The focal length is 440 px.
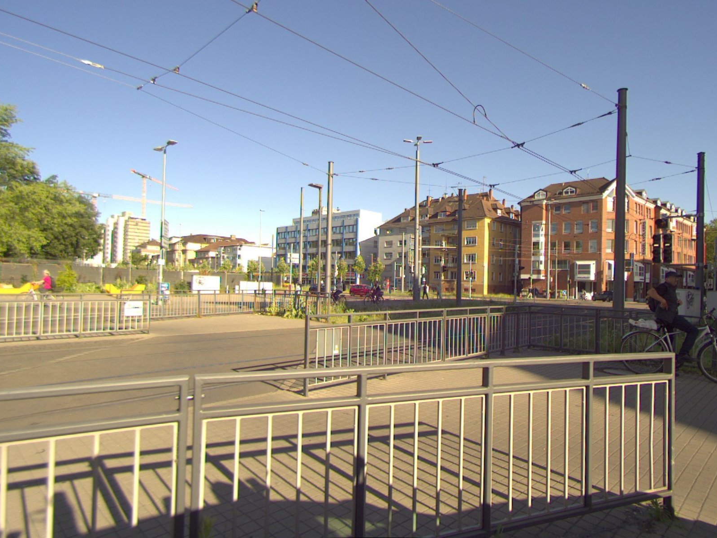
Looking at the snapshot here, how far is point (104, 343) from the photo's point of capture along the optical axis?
9447 millimetres

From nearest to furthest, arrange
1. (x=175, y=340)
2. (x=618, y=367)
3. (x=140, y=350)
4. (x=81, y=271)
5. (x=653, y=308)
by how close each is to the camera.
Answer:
1. (x=653, y=308)
2. (x=618, y=367)
3. (x=140, y=350)
4. (x=175, y=340)
5. (x=81, y=271)

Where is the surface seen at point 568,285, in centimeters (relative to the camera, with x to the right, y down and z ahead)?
(3634, 279, 7445)

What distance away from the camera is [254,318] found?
1496cm

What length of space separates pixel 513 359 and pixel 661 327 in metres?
2.43

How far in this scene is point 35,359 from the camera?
7.62 m

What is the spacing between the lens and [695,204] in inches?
630

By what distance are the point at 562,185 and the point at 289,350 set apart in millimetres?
79296

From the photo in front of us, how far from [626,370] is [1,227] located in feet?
194

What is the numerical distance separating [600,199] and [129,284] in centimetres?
6939

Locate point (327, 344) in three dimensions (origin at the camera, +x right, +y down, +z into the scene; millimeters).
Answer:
(-378, 912, 5512)

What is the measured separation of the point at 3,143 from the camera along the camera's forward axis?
163 ft

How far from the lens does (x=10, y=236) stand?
49161 mm

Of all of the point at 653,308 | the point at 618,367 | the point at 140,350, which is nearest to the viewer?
the point at 653,308

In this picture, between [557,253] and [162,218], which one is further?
[557,253]

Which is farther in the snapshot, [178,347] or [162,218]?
[162,218]

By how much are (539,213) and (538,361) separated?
7673 centimetres

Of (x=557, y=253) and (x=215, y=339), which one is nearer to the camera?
(x=215, y=339)

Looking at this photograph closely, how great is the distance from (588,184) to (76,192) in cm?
7558

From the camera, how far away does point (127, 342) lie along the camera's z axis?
994cm

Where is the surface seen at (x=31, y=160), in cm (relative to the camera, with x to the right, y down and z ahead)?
(-3645, -1165, 5134)

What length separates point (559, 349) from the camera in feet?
30.7

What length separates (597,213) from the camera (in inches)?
2822
